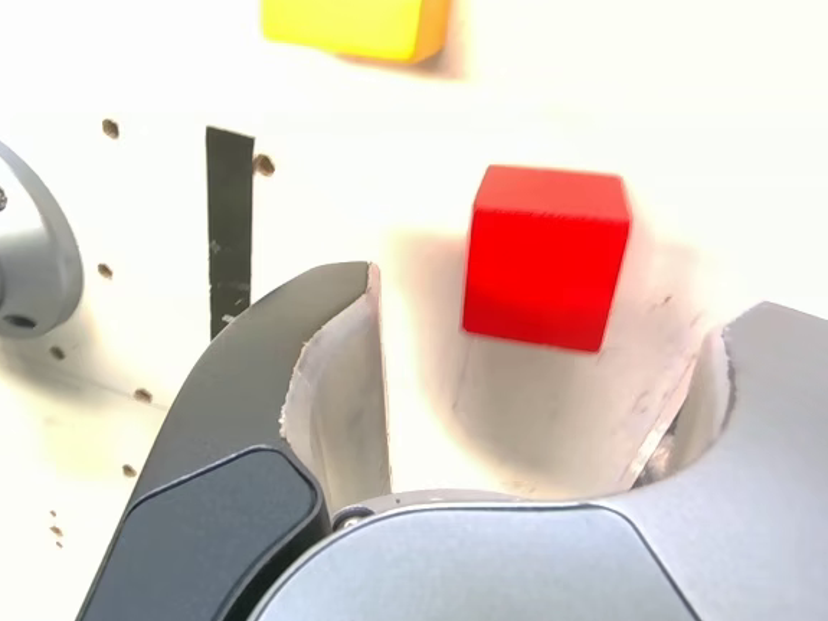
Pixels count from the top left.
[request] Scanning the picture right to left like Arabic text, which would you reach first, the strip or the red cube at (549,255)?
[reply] the red cube
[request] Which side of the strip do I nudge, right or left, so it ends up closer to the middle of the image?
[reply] left
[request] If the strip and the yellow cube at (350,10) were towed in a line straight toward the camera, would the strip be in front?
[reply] no
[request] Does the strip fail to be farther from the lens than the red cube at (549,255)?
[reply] no
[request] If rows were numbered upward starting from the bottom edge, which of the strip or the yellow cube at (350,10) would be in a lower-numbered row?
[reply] the strip
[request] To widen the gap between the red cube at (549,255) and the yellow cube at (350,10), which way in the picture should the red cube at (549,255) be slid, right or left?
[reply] right
